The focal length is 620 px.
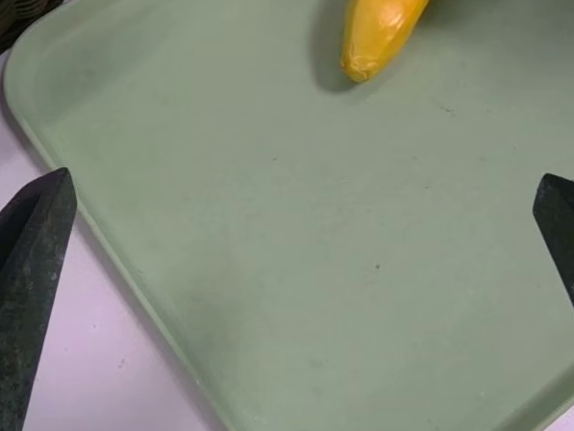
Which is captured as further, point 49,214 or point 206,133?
point 206,133

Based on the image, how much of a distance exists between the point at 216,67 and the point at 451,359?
0.166m

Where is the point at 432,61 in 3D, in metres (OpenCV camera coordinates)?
(0.068, -0.072, 0.293)

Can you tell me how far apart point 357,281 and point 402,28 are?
0.109 metres

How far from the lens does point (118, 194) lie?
0.894ft

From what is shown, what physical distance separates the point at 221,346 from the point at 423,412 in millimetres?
85

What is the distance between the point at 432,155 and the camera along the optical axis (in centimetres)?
28.1

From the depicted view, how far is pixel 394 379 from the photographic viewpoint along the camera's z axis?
255mm

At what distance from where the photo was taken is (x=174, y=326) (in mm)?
258

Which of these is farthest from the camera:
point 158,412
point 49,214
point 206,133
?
point 206,133

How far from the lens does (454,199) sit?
0.904 ft

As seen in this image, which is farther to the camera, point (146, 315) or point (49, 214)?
point (146, 315)

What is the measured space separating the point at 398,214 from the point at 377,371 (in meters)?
0.068

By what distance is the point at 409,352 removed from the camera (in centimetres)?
25.8

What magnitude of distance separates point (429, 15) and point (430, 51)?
19mm

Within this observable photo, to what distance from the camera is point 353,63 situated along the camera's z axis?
265 millimetres

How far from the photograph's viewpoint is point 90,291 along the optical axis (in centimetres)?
26.3

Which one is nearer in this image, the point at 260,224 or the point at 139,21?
the point at 260,224

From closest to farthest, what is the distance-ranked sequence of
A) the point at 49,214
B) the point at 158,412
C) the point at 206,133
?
the point at 49,214 → the point at 158,412 → the point at 206,133

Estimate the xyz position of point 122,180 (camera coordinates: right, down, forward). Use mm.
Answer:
(-74, -16, 275)

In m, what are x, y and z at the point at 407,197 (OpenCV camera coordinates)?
(0.052, -0.008, 0.275)

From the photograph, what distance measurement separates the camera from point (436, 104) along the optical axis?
0.287 metres

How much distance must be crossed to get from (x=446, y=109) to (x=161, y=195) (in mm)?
135
